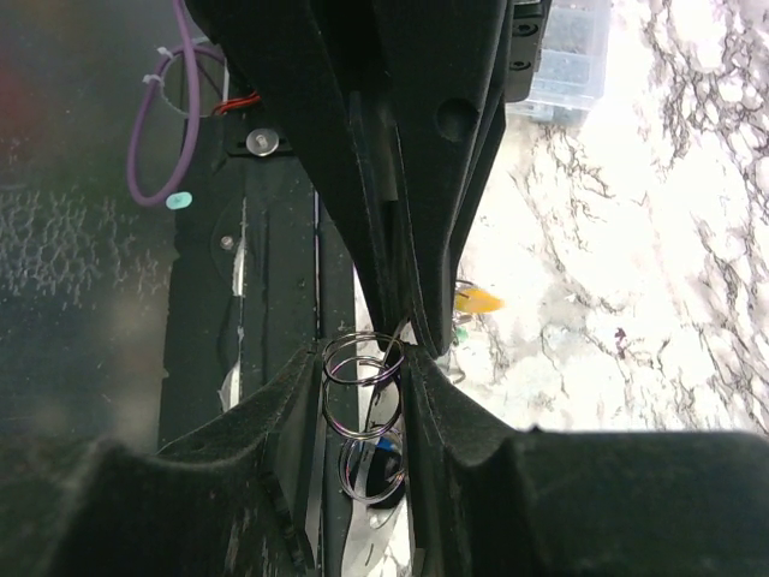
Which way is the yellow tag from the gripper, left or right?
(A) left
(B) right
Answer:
B
